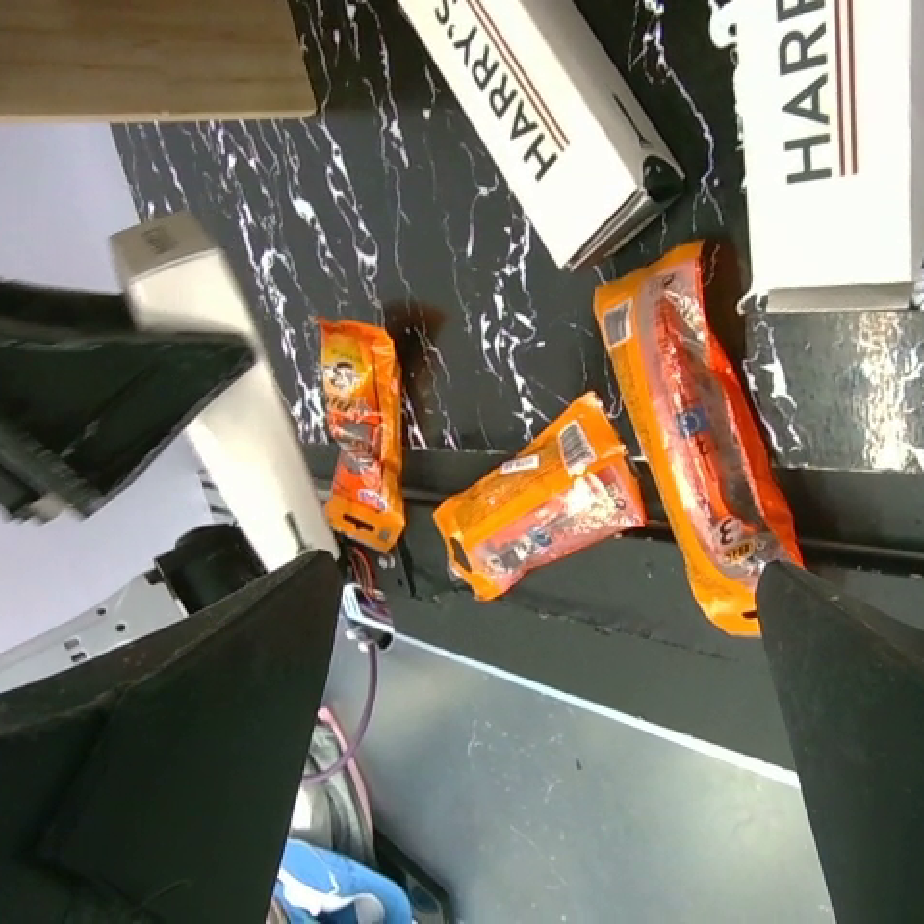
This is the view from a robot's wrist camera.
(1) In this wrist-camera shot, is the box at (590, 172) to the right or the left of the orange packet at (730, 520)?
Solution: Left
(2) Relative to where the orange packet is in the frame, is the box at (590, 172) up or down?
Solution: Up
